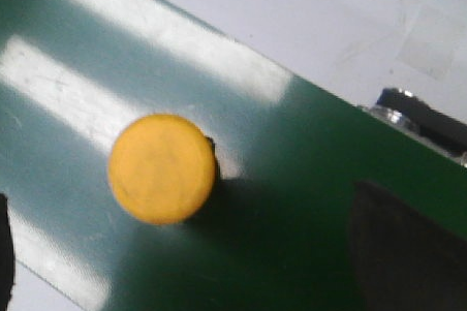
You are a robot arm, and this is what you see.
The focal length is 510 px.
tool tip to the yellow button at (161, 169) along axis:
42 millimetres
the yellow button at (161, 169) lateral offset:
8 millimetres left
